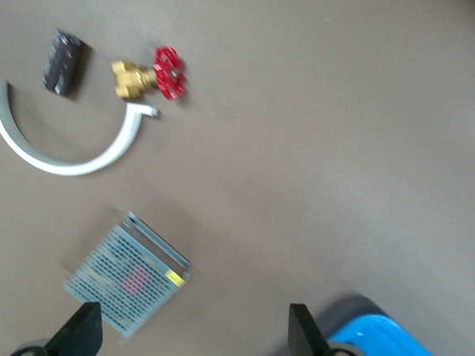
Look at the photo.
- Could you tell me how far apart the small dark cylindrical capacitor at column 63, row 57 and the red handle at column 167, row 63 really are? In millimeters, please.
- About 112 mm, straight-line.
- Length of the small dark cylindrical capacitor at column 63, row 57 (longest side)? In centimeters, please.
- Maybe 6.0 cm.
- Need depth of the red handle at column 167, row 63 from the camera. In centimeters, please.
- Estimated at 31.1 cm.
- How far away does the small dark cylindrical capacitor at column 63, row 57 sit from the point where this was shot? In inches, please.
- About 12.8 in from the camera.
